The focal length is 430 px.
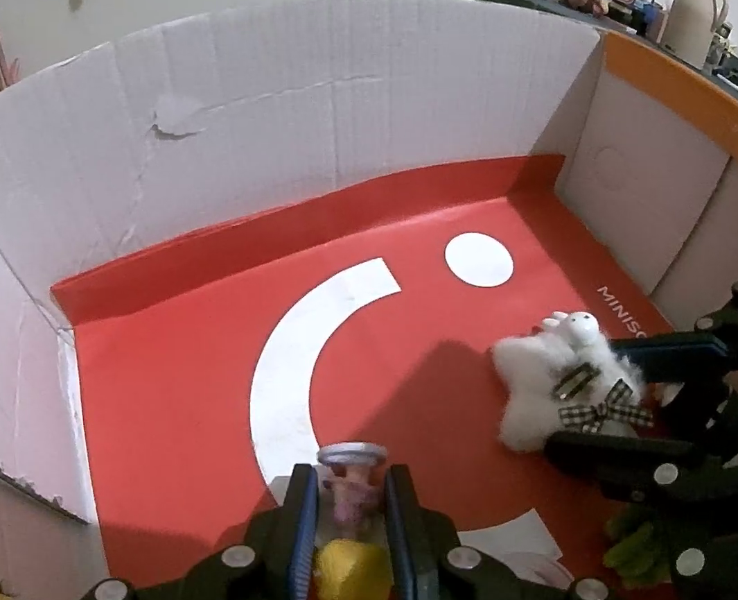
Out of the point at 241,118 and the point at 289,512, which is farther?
the point at 241,118

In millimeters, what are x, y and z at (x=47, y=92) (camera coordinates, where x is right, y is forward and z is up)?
(-97, 93, 71)

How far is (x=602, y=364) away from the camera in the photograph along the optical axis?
0.140m

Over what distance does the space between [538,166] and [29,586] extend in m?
0.274

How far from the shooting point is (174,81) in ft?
0.384

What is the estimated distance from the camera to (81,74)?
0.097m

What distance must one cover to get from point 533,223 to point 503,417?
0.384 ft

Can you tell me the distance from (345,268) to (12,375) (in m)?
0.137

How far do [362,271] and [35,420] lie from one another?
140 millimetres

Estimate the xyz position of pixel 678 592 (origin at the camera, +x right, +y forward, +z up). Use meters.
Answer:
(0.070, 0.058, -0.060)

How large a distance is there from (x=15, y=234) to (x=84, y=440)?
81 millimetres

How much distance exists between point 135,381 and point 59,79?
4.46 inches

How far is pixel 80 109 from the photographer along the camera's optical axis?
104 mm

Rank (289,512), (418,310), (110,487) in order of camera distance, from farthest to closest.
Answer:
1. (418,310)
2. (110,487)
3. (289,512)

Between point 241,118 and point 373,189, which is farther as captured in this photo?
point 373,189

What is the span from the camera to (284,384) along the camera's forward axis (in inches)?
5.75

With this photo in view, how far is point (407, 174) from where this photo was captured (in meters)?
0.186

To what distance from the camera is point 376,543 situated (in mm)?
105

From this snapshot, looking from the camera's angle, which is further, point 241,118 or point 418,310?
point 418,310

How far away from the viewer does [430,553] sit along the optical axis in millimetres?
76

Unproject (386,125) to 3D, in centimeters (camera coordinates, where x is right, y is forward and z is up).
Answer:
(0.8, 16.6, 7.2)

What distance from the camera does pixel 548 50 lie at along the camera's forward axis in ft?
0.532

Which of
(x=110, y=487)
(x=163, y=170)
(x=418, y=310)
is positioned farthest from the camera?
(x=418, y=310)
